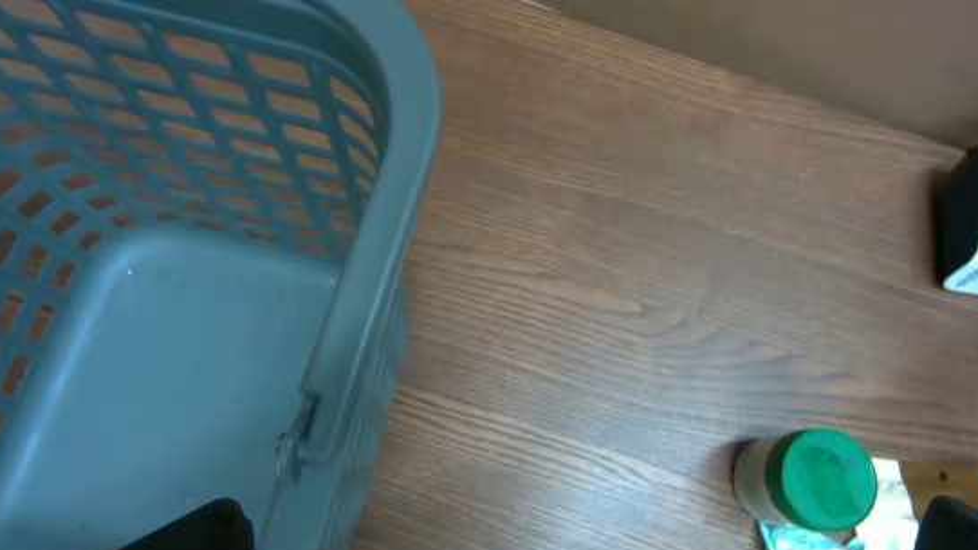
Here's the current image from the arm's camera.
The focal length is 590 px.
the jar at x=803, y=471 est. width ... 6.0 centimeters.
est. length of the jar at x=803, y=471 ... 9.8 centimeters.
the grey basket at x=213, y=128 to the jar at x=803, y=471 straight line ... 39.1 centimeters.
